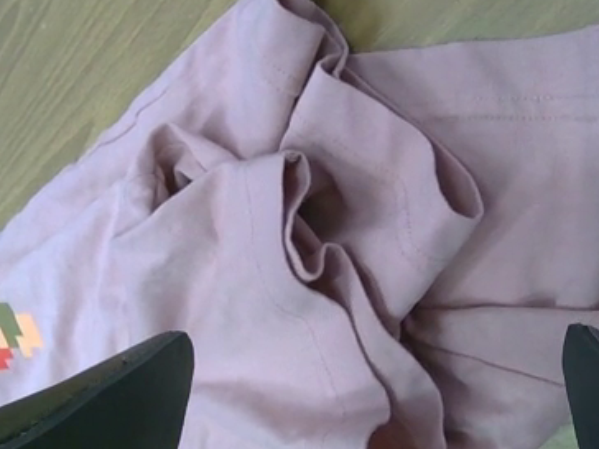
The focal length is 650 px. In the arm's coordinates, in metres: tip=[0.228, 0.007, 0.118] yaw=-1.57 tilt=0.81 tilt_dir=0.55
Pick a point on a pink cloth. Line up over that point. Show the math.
Pink cloth: at (374, 234)
Spot straight below the gripper: (513, 262)
Gap right in the picture ≈ -0.046 m
Gap up in the picture ≈ 0.010 m
Picture right, in the arm's axes = (cos(yaw), sin(yaw)) = (cos(-1.57), sin(-1.57)) = (0.001, -1.000)
Picture up, in the arm's axes = (-sin(yaw), cos(yaw)) = (1.000, 0.001)
Move = gap right × picture right + gap up × picture up = -0.046 × (0.001, -1.000) + 0.010 × (1.000, 0.001) = (0.010, 0.046) m
New position = tip + move = (0.228, 0.007) + (0.010, 0.046) = (0.238, 0.053) m
Length of the move = √(0.010² + 0.046²) = 0.047 m
Lined up before moving (within 0.02 m)? 0.047 ≥ 0.02, so no
